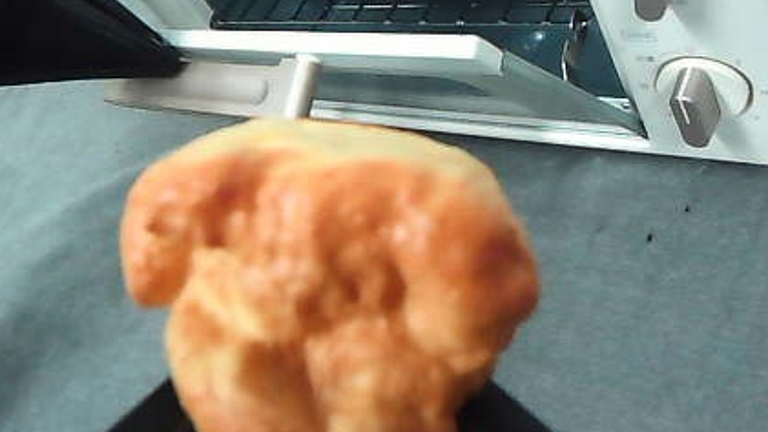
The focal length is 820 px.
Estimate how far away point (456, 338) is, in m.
0.084
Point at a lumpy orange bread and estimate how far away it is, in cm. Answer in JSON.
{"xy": [331, 321], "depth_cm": 8.5}
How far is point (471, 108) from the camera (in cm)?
45.5
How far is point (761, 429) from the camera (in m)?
0.327
